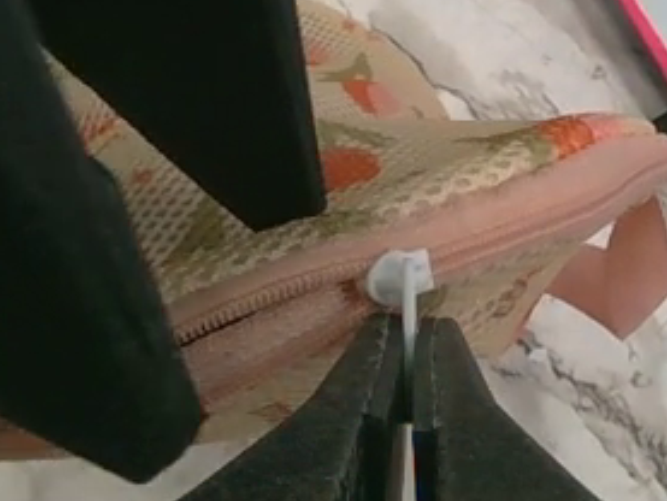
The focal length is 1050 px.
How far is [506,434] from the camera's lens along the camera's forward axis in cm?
9.7

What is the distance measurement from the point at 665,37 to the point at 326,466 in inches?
14.78

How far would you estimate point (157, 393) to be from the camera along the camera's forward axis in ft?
0.40

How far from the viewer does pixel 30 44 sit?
9.6 centimetres

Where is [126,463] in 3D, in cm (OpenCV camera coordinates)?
(-2.4, 2.5, 12.9)

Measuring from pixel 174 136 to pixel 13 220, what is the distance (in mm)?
57

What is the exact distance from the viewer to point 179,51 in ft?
0.49

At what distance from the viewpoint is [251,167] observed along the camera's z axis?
15.5cm

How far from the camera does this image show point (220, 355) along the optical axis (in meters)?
0.14

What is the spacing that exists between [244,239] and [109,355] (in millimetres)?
44

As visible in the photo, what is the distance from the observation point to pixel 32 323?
0.374 ft

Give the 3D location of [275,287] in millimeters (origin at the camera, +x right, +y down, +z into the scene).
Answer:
(-7, 5, 144)

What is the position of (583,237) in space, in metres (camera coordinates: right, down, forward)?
(0.041, -0.002, 0.168)

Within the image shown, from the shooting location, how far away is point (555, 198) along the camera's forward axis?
16.0cm

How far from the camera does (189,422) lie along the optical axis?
0.13 metres

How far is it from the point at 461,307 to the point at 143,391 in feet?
0.19
